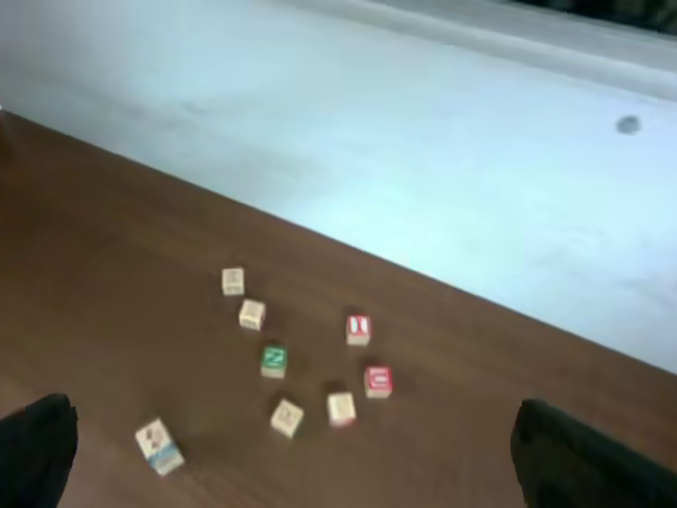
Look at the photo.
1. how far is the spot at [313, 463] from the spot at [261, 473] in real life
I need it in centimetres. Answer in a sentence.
It's about 6.4 centimeters.
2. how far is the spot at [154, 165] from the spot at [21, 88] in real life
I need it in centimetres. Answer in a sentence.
It's about 31.4 centimeters.
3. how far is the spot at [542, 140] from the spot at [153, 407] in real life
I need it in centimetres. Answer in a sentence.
It's about 56.0 centimeters.
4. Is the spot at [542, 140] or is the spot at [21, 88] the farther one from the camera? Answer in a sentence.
That would be the spot at [21, 88].
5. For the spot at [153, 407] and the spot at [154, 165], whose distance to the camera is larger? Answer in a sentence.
I think the spot at [154, 165].
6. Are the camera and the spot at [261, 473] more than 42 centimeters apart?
Yes
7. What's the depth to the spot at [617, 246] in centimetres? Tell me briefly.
Maybe 56.4 centimeters.
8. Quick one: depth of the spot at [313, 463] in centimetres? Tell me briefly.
Roughly 55.7 centimeters.
